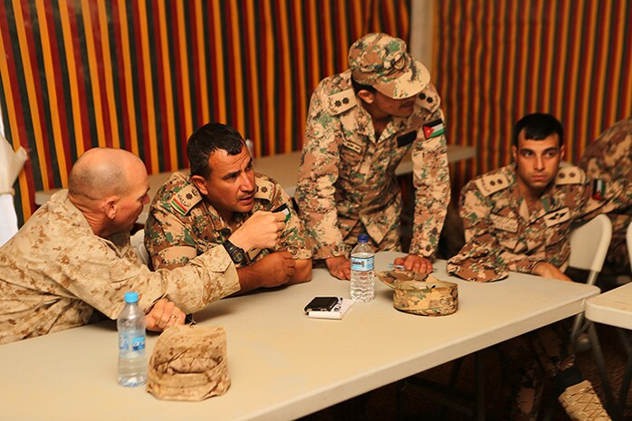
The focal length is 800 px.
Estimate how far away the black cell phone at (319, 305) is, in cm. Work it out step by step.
Opposite edges: (306, 305), (339, 303)
Actual span parallel to the image plane ~ 10.2 cm
Span in pixels = sqrt((339 - 306)**2 + (305 - 303)**2) = 33 px
Distance from the camera = focal length * actual span / span in pixels = 800 * 10.2 / 33 = 247.3 cm
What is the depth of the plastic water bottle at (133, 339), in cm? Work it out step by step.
Opposite edges: (131, 291), (132, 387)
Actual span parallel to the image plane ~ 24.0 cm
Span in pixels = sqrt((132 - 131)**2 + (387 - 291)**2) = 96 px
Distance from the camera = focal length * actual span / span in pixels = 800 * 24.0 / 96 = 200.0 cm
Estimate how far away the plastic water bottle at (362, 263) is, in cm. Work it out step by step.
Opposite edges: (362, 233), (362, 302)
Actual span parallel to the image plane ~ 22.7 cm
Span in pixels = 302 - 233 = 69 px
Distance from the camera = focal length * actual span / span in pixels = 800 * 22.7 / 69 = 263.2 cm
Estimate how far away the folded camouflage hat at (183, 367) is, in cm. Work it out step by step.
Opposite edges: (146, 379), (230, 379)
Actual span parallel to the image plane ~ 20.0 cm
Span in pixels = 230 - 146 = 84 px
Distance from the camera = focal length * actual span / span in pixels = 800 * 20.0 / 84 = 190.5 cm
